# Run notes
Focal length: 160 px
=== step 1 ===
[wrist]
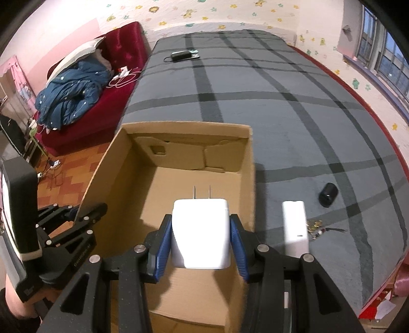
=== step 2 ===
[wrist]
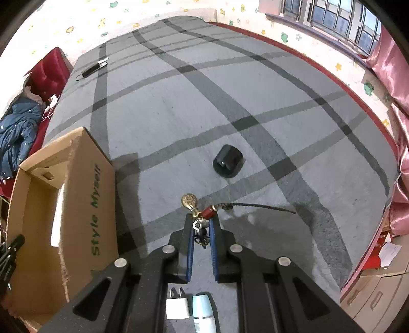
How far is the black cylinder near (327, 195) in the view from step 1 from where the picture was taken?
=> Measured from the camera, the black cylinder near (327, 195) in the view from step 1 is 9.4 inches away.
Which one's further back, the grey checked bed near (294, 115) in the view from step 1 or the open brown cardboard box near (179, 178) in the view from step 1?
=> When the grey checked bed near (294, 115) in the view from step 1 and the open brown cardboard box near (179, 178) in the view from step 1 are compared by camera distance, the farther is the grey checked bed.
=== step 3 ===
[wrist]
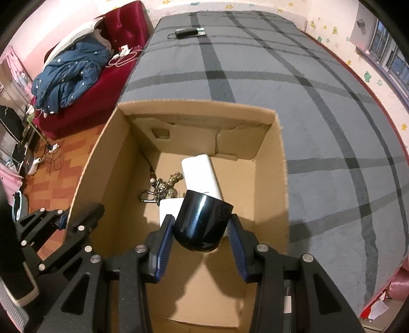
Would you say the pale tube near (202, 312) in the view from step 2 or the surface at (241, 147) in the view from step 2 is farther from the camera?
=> Comparing the surface at (241, 147) in the view from step 2 and the pale tube near (202, 312) in the view from step 2, the more distant object is the surface at (241, 147) in the view from step 2.
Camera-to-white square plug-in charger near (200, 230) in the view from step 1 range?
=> The white square plug-in charger near (200, 230) in the view from step 1 is at a depth of 3.9 inches.
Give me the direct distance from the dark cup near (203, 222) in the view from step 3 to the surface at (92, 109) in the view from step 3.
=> Measured point to point, the dark cup near (203, 222) in the view from step 3 and the surface at (92, 109) in the view from step 3 are 50.4 inches apart.
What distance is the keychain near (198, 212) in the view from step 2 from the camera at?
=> Along the camera's viewing axis, the keychain near (198, 212) in the view from step 2 is 4.8 inches out.
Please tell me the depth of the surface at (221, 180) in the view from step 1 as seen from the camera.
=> The camera sees the surface at (221, 180) in the view from step 1 at a depth of 11.8 inches.
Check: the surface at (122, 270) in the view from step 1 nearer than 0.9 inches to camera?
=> No.
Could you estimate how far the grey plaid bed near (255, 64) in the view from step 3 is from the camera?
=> The distance between the lens and the grey plaid bed near (255, 64) in the view from step 3 is 16.2 inches.
